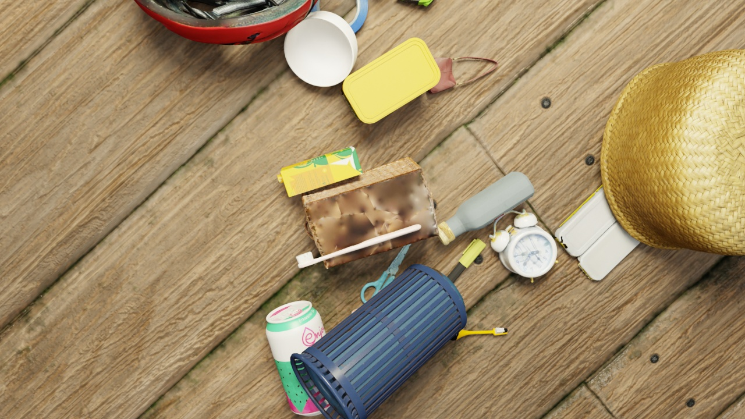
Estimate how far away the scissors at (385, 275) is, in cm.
88.4
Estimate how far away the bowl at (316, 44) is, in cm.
77.5
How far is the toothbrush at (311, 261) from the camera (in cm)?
74.8
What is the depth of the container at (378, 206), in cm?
80.9
